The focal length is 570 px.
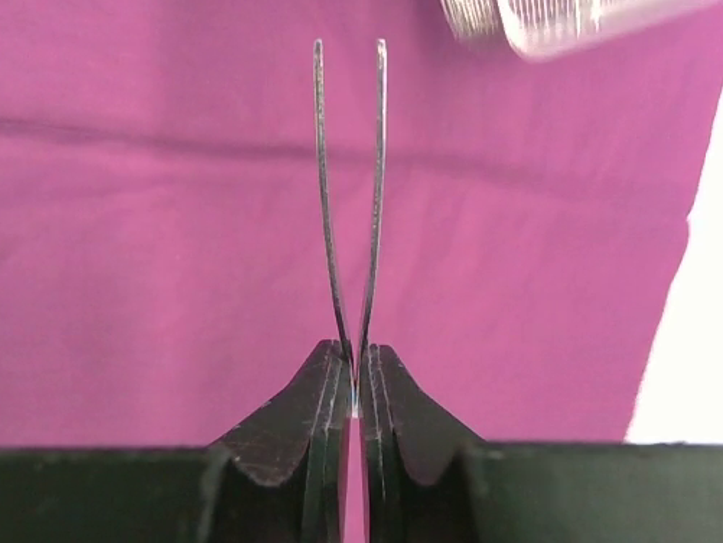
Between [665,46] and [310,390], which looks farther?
[665,46]

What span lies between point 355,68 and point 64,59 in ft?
0.490

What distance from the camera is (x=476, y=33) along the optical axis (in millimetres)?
349

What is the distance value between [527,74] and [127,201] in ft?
0.872

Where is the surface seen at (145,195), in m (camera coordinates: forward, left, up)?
(0.286, 0.110, 0.038)

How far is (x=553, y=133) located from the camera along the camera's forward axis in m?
0.402

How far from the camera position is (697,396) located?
57.8cm

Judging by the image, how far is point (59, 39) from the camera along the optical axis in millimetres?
255

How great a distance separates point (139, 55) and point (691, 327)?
1.716 ft

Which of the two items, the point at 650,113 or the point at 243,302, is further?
the point at 650,113

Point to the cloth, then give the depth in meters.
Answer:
(114, 250), 0.286 meters

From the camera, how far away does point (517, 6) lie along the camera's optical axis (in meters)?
0.289

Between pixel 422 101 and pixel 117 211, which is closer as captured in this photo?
pixel 117 211

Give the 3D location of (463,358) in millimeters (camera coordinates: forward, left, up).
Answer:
(413, -74, -63)

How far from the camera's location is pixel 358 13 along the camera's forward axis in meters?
0.316

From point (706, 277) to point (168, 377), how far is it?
19.11 inches

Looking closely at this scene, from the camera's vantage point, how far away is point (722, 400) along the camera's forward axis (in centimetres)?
57.1

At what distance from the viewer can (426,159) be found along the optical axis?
358 millimetres
